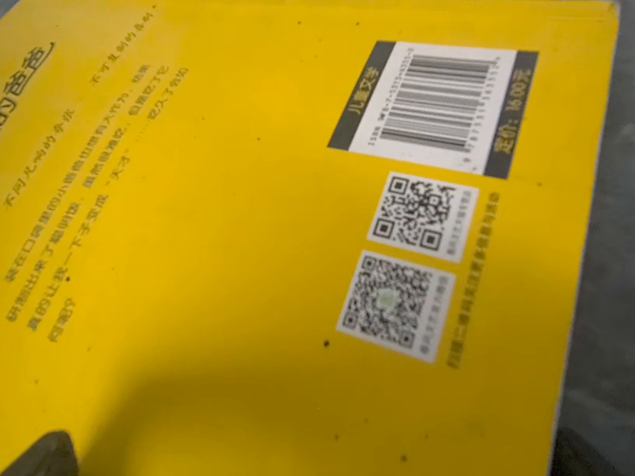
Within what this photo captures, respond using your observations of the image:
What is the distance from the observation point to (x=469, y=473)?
0.08 meters

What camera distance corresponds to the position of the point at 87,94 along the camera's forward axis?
15.9cm

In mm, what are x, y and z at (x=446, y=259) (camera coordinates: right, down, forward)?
(24, 3, 98)

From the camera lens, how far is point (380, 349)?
3.70 inches

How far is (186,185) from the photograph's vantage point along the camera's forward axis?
0.413 ft

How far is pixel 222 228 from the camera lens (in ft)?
0.38

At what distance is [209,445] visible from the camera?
9.6 cm

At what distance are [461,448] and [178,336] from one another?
56 millimetres

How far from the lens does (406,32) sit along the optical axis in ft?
0.43

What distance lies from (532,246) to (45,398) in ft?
0.33

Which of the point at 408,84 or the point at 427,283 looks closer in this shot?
the point at 427,283

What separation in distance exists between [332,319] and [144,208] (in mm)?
56

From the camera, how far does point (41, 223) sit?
0.14m

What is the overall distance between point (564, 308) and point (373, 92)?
0.201 ft

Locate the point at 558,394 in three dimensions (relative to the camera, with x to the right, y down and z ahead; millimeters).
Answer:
(37, 22, 84)

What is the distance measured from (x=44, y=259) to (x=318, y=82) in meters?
0.08

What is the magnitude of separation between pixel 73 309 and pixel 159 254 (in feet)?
0.07

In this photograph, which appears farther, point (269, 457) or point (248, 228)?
point (248, 228)

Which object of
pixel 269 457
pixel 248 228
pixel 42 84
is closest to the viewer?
pixel 269 457

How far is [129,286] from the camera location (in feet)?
0.39

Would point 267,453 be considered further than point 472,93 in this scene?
No

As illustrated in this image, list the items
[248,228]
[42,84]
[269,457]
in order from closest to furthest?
1. [269,457]
2. [248,228]
3. [42,84]

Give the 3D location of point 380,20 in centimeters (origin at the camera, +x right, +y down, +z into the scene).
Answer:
(1.7, -5.5, 13.5)
